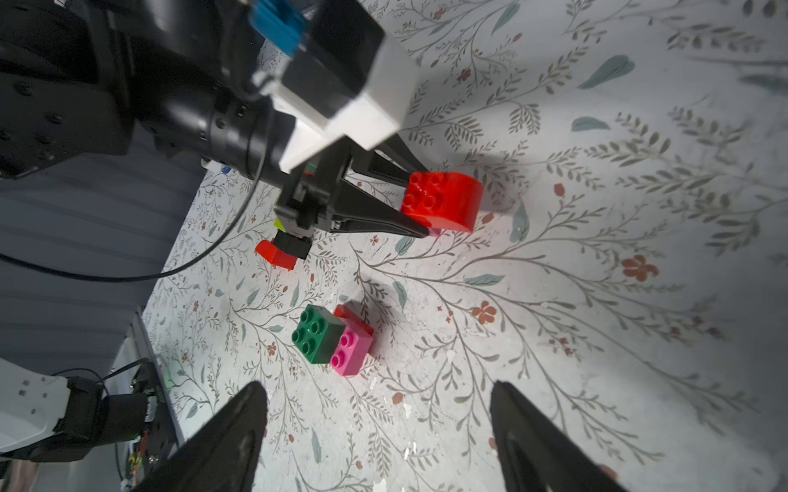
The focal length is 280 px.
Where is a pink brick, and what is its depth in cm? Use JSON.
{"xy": [351, 351], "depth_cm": 21.4}
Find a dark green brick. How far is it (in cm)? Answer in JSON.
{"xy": [318, 332], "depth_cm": 21.0}
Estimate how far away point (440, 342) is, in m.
0.21
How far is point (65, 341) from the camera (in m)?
0.58
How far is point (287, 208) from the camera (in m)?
0.17
